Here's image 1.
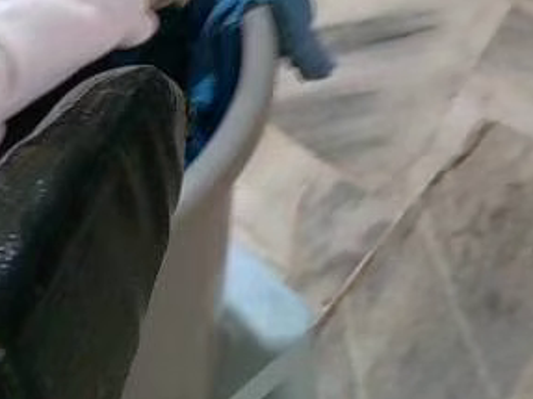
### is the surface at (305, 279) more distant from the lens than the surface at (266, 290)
Yes.

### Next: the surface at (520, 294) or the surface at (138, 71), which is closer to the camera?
The surface at (138, 71).

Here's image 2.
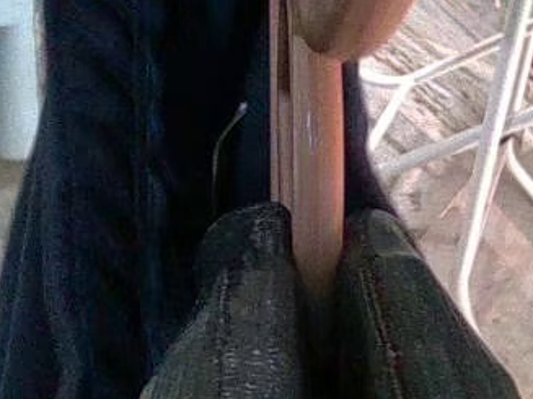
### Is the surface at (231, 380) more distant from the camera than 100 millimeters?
No.

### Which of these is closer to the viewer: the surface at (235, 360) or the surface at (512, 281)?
The surface at (235, 360).

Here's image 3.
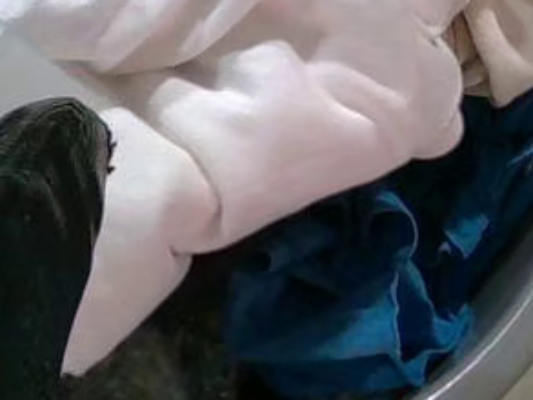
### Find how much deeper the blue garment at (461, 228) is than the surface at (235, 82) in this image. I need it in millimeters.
79 millimeters.

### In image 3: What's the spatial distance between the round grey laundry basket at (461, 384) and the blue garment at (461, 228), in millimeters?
63 millimeters.

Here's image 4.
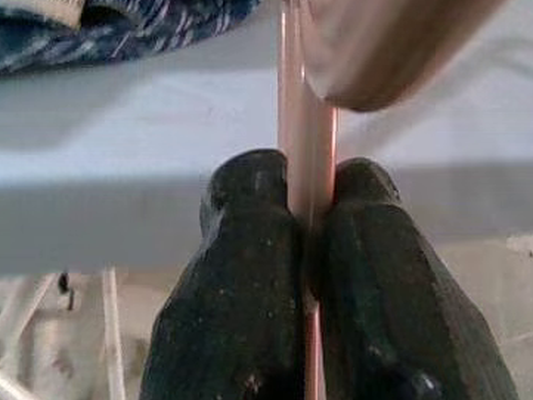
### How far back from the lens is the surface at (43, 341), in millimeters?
1009 millimeters.

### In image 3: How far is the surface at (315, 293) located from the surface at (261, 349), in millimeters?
24 millimeters.

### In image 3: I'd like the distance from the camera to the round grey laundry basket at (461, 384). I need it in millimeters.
223 millimeters.

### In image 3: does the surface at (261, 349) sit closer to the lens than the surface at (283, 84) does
No.

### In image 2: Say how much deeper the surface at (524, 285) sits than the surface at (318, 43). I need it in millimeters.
1179 millimeters.

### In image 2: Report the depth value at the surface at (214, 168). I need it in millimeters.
137 millimeters.

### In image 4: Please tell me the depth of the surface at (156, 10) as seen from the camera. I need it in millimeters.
230 millimeters.

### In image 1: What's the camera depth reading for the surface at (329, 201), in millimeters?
1089 millimeters.

